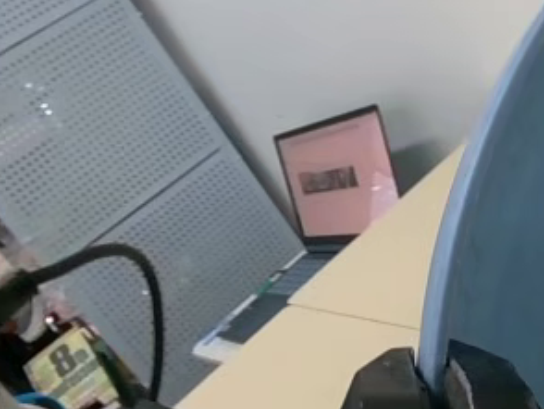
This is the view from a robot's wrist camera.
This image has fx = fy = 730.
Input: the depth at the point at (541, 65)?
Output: About 0.4 ft.
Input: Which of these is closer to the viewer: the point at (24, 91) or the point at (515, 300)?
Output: The point at (515, 300).
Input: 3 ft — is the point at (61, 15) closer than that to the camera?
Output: No.
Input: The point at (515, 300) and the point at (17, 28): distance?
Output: About 4.1 ft.
